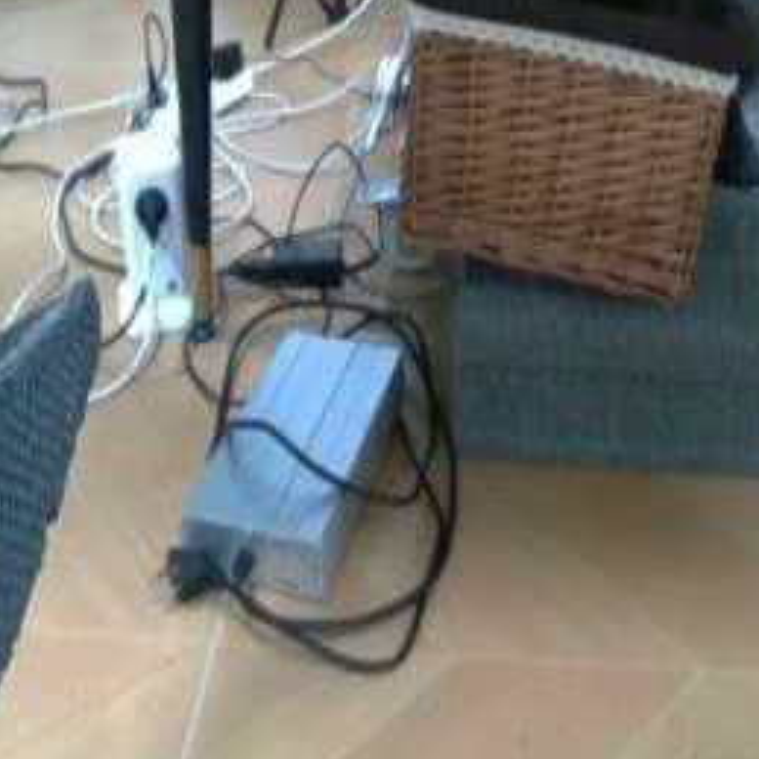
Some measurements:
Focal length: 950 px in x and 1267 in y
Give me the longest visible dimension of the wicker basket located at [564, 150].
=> 0.292 meters
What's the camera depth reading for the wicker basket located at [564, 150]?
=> 0.905 meters
